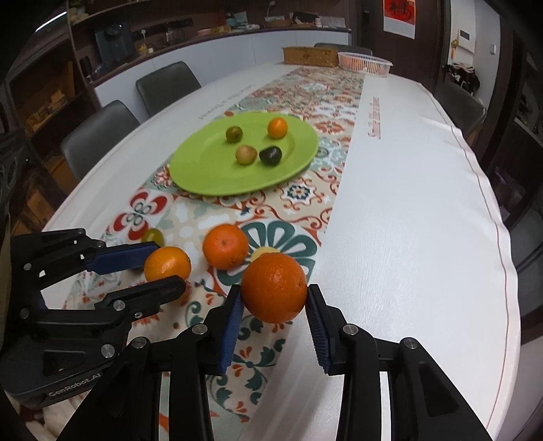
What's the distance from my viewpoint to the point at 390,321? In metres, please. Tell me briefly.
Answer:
The estimated depth of the point at 390,321 from the camera is 0.145 metres.
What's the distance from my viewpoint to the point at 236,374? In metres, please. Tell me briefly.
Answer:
The estimated depth of the point at 236,374 from the camera is 0.134 metres.
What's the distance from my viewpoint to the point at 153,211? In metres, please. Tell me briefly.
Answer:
The estimated depth of the point at 153,211 from the camera is 0.245 metres.
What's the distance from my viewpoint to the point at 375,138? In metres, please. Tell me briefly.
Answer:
The estimated depth of the point at 375,138 from the camera is 0.302 metres.
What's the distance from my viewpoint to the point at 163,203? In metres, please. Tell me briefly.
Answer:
The estimated depth of the point at 163,203 from the camera is 0.250 metres.
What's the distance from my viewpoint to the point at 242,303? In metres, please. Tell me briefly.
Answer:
The estimated depth of the point at 242,303 from the camera is 0.113 metres.
